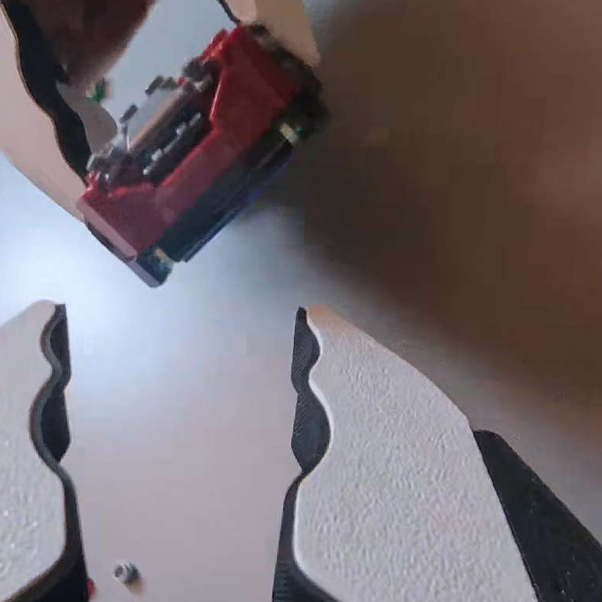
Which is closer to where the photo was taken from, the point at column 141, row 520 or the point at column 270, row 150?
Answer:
the point at column 270, row 150
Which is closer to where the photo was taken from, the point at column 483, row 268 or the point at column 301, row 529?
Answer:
the point at column 301, row 529
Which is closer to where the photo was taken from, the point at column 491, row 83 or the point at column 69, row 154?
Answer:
the point at column 69, row 154
